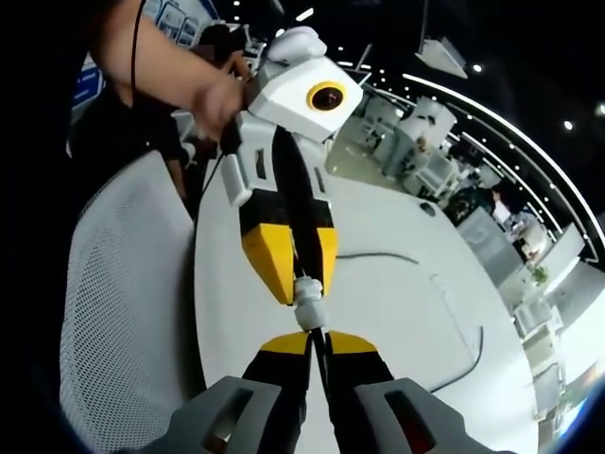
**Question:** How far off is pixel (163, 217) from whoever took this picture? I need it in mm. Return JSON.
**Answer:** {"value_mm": 247}

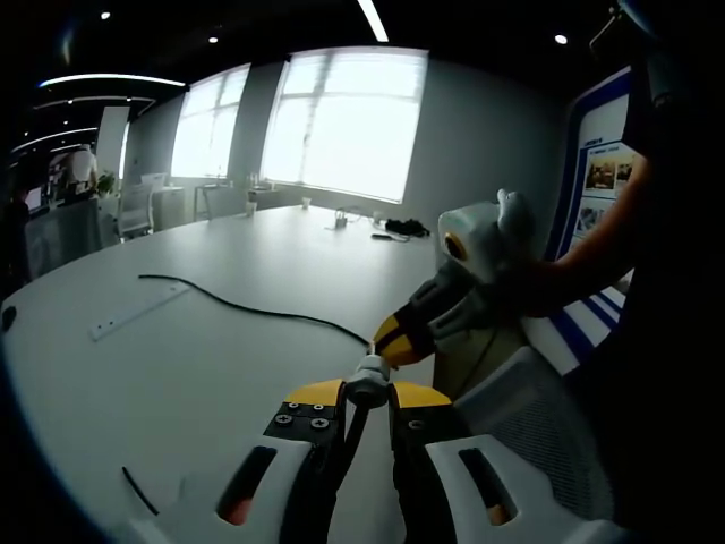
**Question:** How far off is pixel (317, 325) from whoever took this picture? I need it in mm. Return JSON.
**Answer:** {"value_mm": 468}

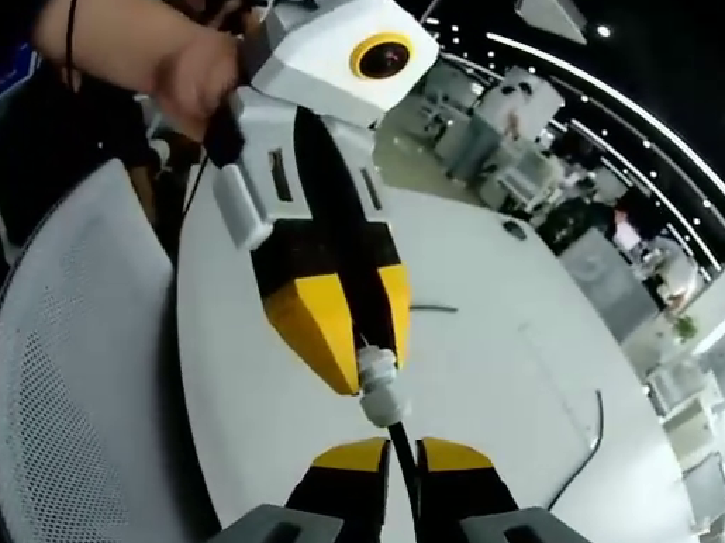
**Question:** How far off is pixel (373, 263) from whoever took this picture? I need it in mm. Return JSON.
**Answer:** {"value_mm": 128}

